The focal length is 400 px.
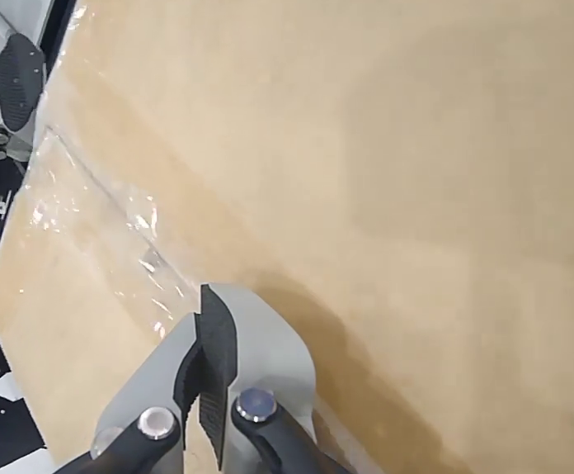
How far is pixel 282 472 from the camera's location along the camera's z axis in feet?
0.219

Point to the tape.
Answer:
[91, 222]

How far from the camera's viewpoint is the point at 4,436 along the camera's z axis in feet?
2.076

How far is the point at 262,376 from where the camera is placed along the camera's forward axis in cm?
8.6

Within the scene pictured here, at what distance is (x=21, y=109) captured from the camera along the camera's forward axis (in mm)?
213

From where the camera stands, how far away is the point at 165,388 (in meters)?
0.089

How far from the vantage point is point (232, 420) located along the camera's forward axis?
7.5 cm

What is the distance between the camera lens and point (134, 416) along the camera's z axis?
80 mm

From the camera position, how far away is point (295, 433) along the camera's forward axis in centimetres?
7.4
